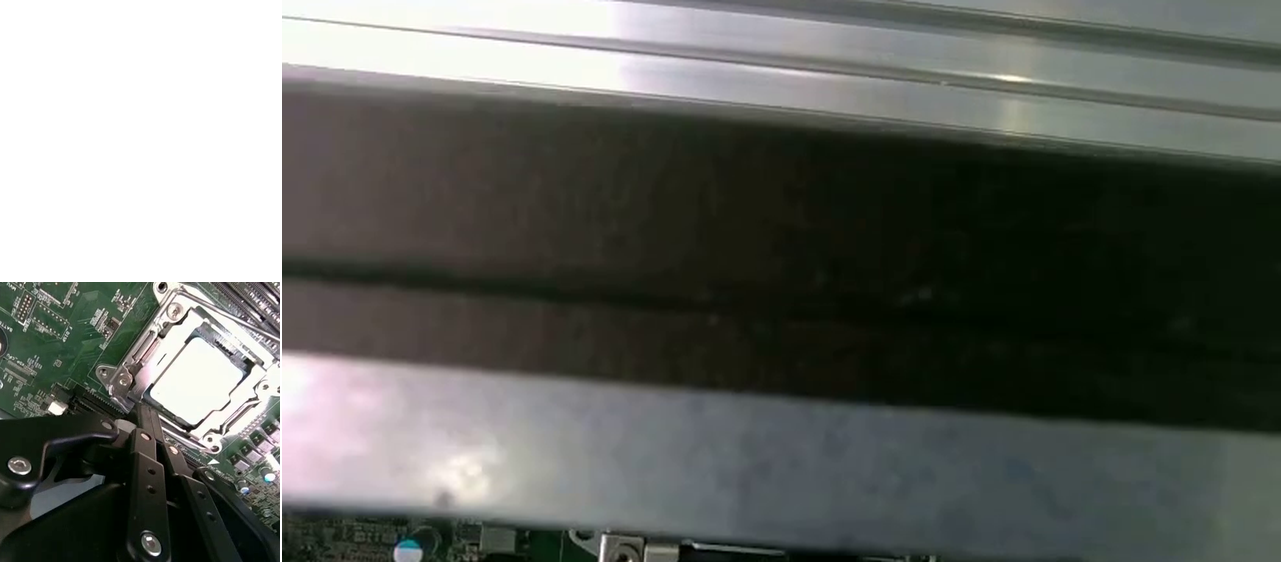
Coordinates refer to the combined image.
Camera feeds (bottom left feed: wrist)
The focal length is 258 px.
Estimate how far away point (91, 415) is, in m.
0.113
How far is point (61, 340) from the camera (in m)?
0.148
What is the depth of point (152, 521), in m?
0.069
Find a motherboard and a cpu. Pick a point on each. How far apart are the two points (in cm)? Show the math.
Motherboard: pixel (47, 341), depth ≈ 14.9 cm
Cpu: pixel (197, 378), depth ≈ 14.7 cm
Gap across the image ≈ 8.9 cm
Depth gap = 14.9 - 14.7 = 0.2 cm
Distance = √(gap across the image² + depth gap²) = √(8.9² + 0.2²) = 8.9 cm
